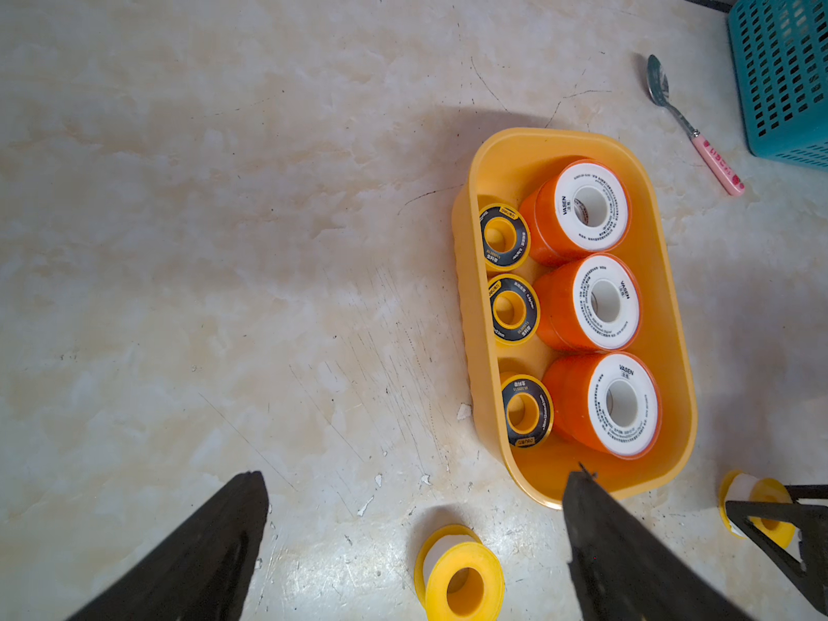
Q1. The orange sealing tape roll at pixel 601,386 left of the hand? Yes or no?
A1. No

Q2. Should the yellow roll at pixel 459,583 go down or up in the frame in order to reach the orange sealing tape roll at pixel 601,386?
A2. up

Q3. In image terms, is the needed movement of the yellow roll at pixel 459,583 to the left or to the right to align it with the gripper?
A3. left

